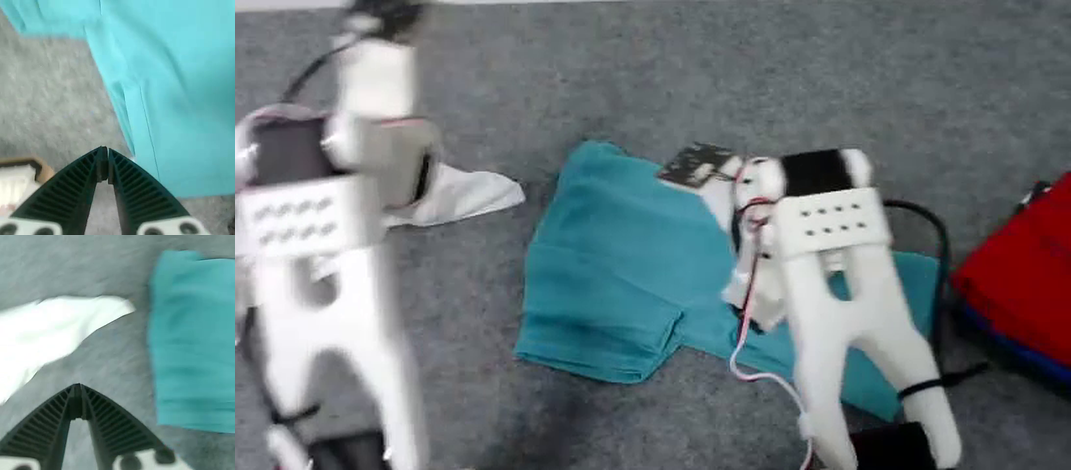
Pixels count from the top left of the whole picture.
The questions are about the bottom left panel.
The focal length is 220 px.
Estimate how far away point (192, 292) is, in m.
0.267
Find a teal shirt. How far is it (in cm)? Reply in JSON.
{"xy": [196, 342], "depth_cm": 26.7}
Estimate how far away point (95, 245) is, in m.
0.284
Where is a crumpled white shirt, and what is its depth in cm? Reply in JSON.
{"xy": [34, 342], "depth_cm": 24.0}
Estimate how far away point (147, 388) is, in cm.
27.6
